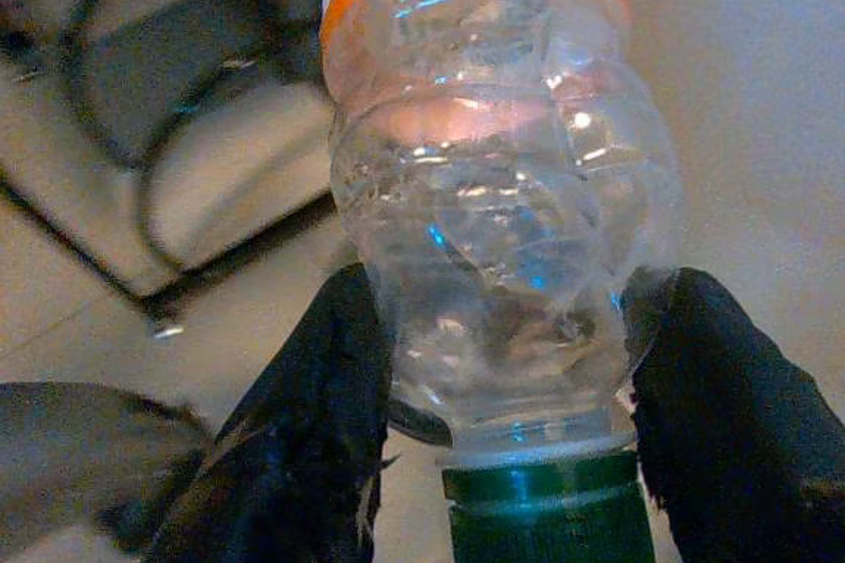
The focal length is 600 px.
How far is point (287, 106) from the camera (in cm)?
86.0
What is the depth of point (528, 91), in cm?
8.7
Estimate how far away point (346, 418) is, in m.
0.071
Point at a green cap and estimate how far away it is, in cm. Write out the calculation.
Location: (553, 532)
Opposite edges: (453, 545), (648, 525)
Apparent size = √((648 − 453)² + (545 − 525)²) = 196 px
Actual size ≈ 2.7 cm
Distance = focal length × actual size / apparent size = 600 × 2.7 / 196 = 8.3 cm
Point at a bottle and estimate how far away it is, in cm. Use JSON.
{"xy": [504, 180], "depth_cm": 8.2}
